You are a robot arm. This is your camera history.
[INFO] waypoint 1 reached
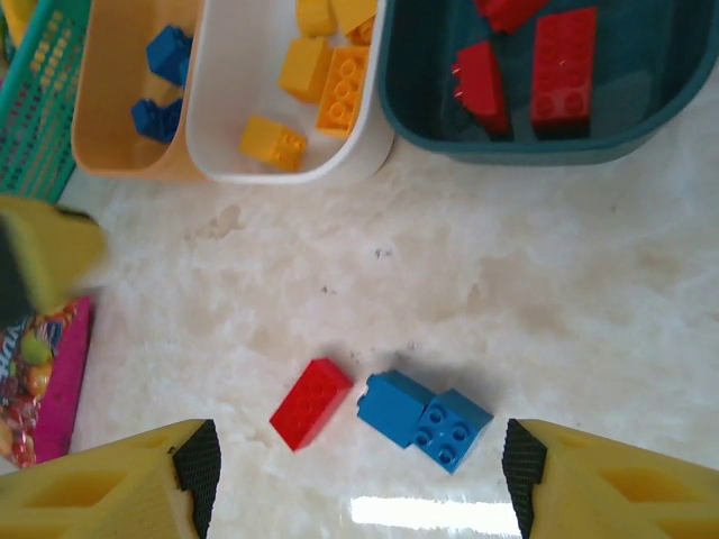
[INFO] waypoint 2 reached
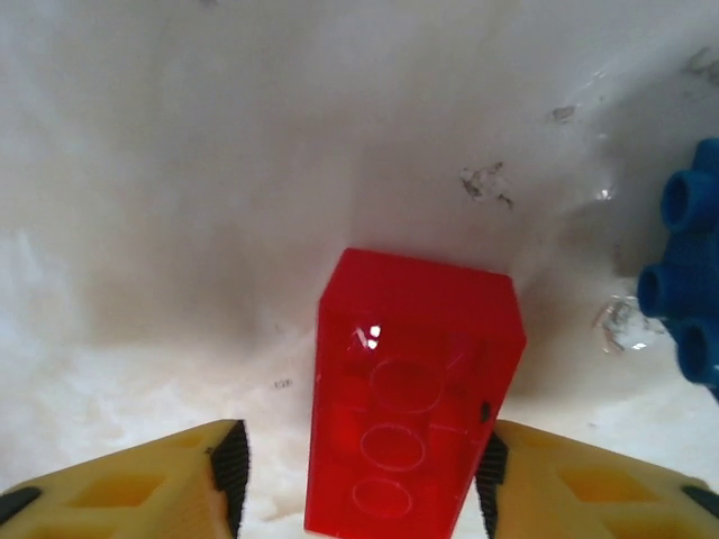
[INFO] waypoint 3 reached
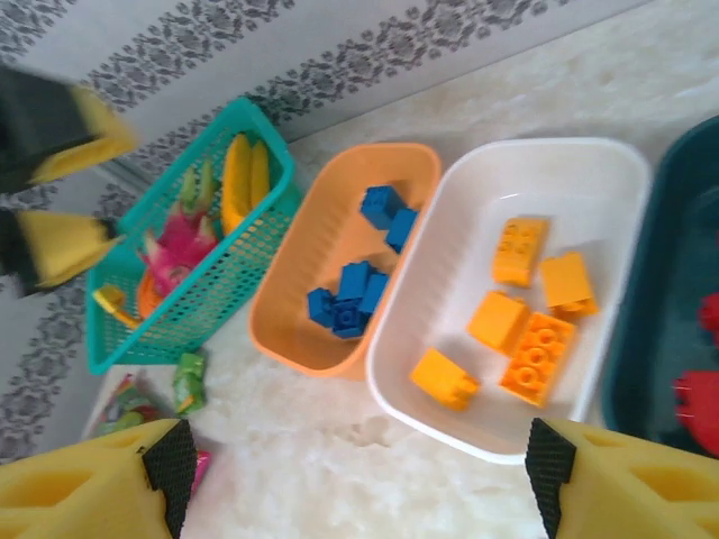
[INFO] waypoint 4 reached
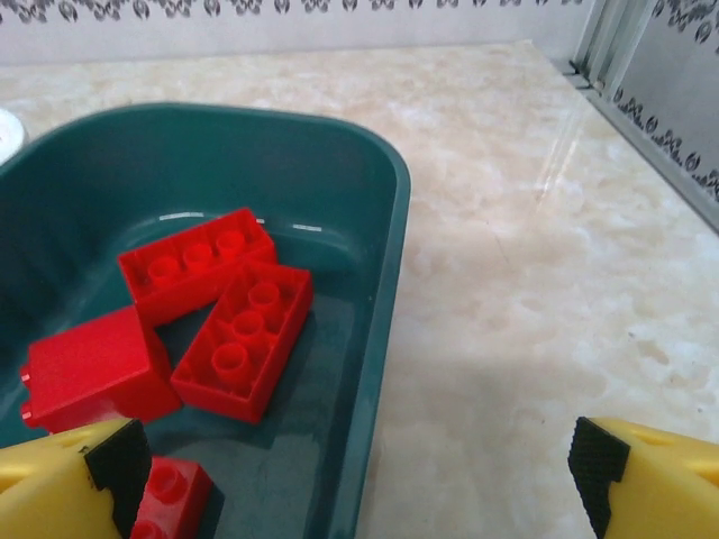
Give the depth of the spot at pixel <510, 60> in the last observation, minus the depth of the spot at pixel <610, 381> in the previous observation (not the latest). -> 157 millimeters
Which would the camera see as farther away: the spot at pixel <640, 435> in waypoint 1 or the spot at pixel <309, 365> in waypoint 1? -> the spot at pixel <309, 365> in waypoint 1
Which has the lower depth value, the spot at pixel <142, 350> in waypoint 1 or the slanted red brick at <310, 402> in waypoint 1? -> the slanted red brick at <310, 402> in waypoint 1
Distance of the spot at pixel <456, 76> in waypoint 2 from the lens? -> 70 millimeters
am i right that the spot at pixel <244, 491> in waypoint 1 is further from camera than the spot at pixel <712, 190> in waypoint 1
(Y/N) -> Y
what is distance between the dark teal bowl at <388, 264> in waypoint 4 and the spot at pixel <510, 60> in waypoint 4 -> 355 millimeters
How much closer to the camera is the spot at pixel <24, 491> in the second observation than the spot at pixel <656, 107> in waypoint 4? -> 329 millimeters
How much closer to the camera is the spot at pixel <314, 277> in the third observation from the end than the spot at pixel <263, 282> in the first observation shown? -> 284 millimeters
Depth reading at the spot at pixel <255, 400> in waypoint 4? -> 161 millimeters
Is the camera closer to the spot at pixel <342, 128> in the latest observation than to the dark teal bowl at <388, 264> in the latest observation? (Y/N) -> N
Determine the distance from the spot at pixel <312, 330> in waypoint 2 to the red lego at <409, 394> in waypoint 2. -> 34 millimeters
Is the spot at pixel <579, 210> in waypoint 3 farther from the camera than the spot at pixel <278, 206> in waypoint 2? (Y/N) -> Y
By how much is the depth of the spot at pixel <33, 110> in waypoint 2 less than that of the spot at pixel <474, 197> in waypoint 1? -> 210 millimeters
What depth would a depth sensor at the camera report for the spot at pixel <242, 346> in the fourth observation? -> 170 millimeters
